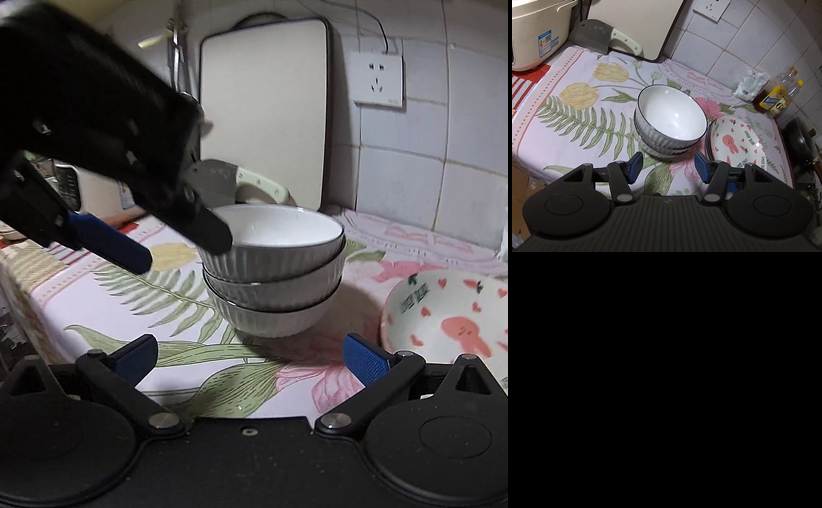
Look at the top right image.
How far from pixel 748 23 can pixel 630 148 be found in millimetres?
499

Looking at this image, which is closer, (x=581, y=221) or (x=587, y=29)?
(x=581, y=221)

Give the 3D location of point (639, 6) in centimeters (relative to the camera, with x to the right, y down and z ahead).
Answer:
(-7.8, -33.0, 31.0)

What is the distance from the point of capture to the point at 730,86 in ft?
1.840

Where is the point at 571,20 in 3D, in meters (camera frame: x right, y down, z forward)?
(-0.315, -0.342, 0.317)

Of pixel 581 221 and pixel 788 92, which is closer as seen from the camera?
pixel 581 221

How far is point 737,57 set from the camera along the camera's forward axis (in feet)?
1.486

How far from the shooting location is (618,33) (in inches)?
13.79

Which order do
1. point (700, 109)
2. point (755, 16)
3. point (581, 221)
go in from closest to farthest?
point (581, 221)
point (700, 109)
point (755, 16)

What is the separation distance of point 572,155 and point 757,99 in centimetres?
67.6

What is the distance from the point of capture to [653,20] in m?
0.341

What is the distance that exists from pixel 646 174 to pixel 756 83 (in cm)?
51.7

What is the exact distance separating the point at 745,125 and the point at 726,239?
0.399 metres

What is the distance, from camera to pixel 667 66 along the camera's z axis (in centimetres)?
45.1

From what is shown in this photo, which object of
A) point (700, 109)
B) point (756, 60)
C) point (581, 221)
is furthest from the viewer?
point (756, 60)

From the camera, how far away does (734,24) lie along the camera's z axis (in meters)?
0.355

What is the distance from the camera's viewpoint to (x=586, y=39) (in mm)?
352

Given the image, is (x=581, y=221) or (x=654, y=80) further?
(x=654, y=80)

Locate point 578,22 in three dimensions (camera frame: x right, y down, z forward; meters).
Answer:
(-0.290, -0.332, 0.328)

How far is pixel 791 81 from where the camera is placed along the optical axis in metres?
0.434

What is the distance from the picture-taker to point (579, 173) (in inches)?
3.31

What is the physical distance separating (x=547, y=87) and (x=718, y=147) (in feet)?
1.398

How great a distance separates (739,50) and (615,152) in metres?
0.499
